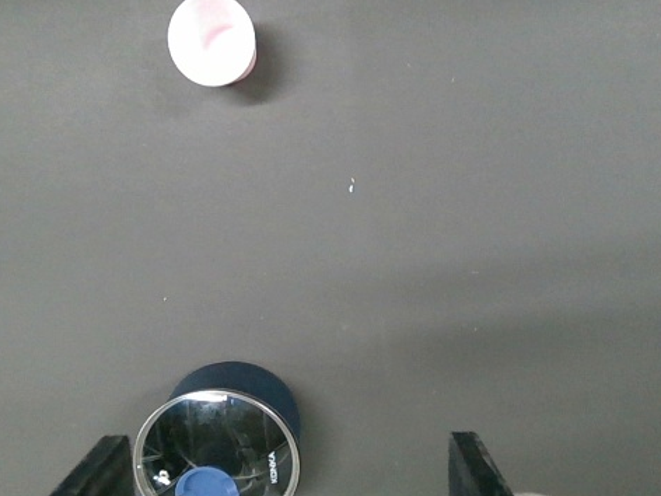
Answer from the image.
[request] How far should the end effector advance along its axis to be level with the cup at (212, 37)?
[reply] About 36.1cm along the axis.
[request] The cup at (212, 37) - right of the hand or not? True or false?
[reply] false
